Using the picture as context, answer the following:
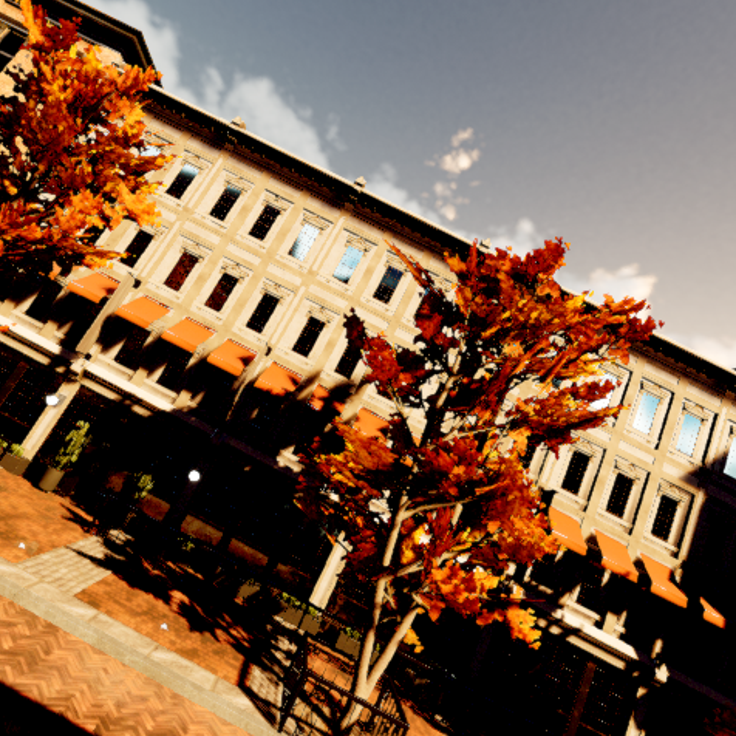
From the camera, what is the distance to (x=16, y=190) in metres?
11.6

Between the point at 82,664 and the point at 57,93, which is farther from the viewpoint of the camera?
the point at 57,93

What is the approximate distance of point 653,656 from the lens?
53.3ft

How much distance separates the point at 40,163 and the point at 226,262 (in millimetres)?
7119

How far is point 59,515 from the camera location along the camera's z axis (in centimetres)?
1312

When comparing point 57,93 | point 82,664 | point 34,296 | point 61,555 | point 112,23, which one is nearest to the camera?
point 82,664

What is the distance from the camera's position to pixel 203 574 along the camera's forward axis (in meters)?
15.2

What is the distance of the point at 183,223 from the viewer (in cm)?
1685

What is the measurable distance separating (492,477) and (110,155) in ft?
35.3

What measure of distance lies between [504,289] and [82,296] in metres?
13.7

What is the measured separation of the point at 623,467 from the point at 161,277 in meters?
17.0

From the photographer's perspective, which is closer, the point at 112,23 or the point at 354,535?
the point at 354,535

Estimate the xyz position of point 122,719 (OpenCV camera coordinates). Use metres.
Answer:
(-3.48, 4.94, 7.28)

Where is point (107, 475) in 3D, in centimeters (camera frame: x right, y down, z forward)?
(-879, 357, 1664)

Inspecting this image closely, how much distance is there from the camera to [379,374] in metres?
10.0

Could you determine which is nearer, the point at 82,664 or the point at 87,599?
the point at 82,664

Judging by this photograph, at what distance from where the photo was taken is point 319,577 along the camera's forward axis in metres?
15.5

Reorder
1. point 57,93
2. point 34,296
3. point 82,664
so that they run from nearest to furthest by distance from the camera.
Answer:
point 82,664 → point 57,93 → point 34,296

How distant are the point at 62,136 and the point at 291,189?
350 inches

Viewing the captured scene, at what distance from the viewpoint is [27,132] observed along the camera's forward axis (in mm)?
9841

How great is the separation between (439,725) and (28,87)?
57.0ft

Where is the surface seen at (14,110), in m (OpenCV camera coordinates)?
(-7.36, -5.37, 9.59)

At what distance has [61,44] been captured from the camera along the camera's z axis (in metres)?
8.70
